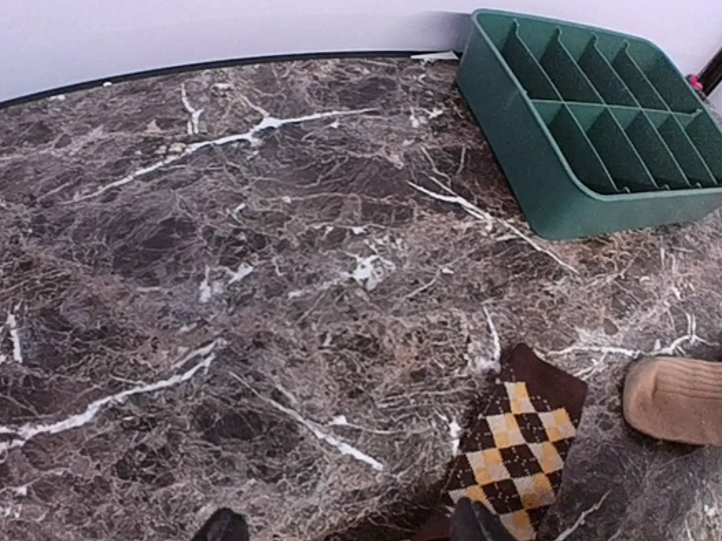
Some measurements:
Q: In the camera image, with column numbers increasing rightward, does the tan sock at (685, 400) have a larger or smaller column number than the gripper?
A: Larger
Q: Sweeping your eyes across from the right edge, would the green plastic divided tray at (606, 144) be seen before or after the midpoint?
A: Before
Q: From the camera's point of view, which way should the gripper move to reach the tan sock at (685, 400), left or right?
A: Right
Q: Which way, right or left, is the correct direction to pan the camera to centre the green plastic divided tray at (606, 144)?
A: Right
